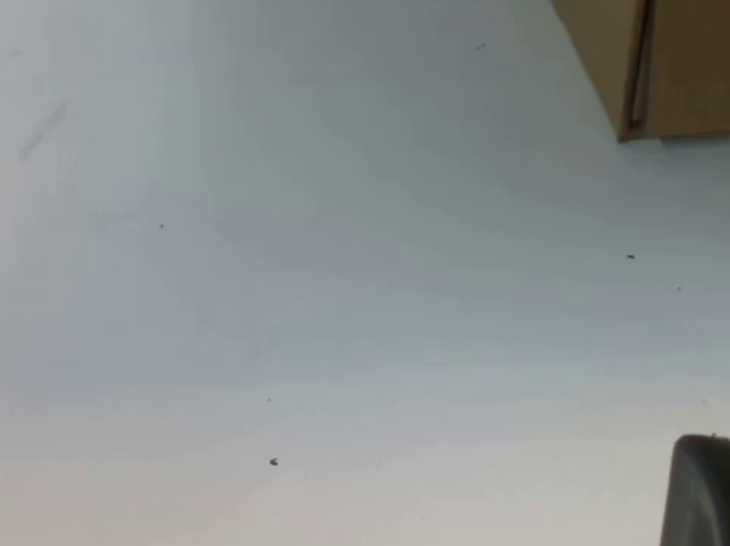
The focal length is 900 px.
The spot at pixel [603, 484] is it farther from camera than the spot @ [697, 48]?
No
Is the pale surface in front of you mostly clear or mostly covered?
It is mostly clear, with just a few small dark specks on it.
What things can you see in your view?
A brown box-like object, a pale surface with dark specks, and a dark rounded part at the lower right edge
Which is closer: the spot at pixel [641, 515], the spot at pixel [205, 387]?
The spot at pixel [641, 515]
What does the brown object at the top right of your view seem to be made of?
It seems to be made of cardboard.
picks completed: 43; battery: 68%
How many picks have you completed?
43 picks
